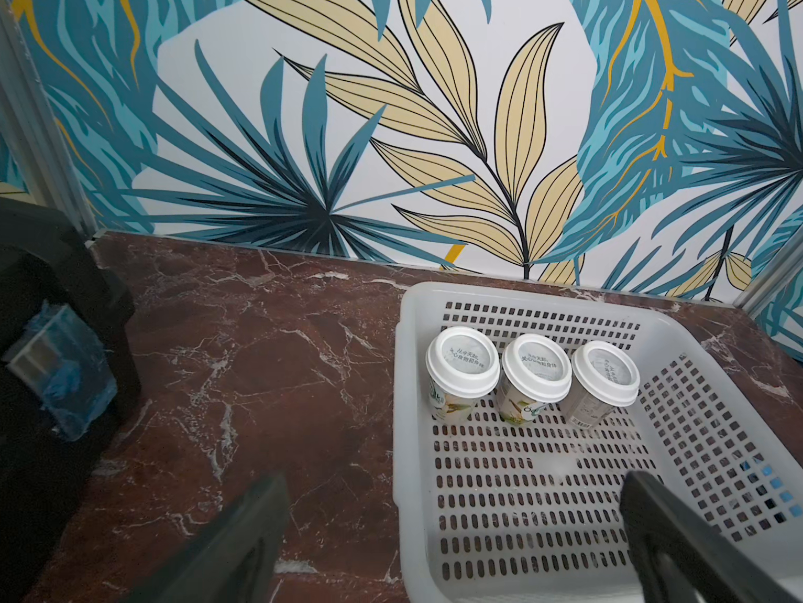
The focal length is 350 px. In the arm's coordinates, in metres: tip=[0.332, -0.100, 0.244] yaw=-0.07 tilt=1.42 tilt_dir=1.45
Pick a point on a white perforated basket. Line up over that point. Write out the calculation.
White perforated basket: pixel (511, 525)
Going straight down, the gripper lands: below the picture
Gap right in the picture: about 0.117 m
Gap up in the picture: about 0.088 m
Picture right, in the arm's axes = (cos(yaw), sin(yaw)) = (cos(-0.07), sin(-0.07)) = (0.998, -0.070)
Picture up, in the arm's axes = (-sin(yaw), cos(yaw)) = (0.070, 0.998)
Move = gap right * picture right + gap up * picture up = 0.117 * (0.998, -0.070) + 0.088 * (0.070, 0.998) = (0.123, 0.080) m
Target = tip + move = (0.332, -0.100) + (0.123, 0.080) = (0.455, -0.020) m
Length of the move = sqrt(0.123^2 + 0.080^2) = 0.147 m
Lined up before the move (within 0.02 m)? 0.147 >= 0.02, so no
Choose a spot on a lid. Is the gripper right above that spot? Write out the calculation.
Lid: pixel (535, 361)
Going straight down, the gripper lands: below the picture
Gap right in the picture: about 0.133 m
Gap up in the picture: about 0.207 m
Picture right, in the arm's axes = (cos(yaw), sin(yaw)) = (cos(-0.07), sin(-0.07)) = (0.998, -0.070)
Picture up, in the arm's axes = (-sin(yaw), cos(yaw)) = (0.070, 0.998)
Move = gap right * picture right + gap up * picture up = 0.133 * (0.998, -0.070) + 0.207 * (0.070, 0.998) = (0.147, 0.197) m
Target = tip + move = (0.332, -0.100) + (0.147, 0.197) = (0.479, 0.097) m
Length of the move = sqrt(0.147^2 + 0.197^2) = 0.246 m
Lined up (within 0.02 m)? 0.246 >= 0.02, so no
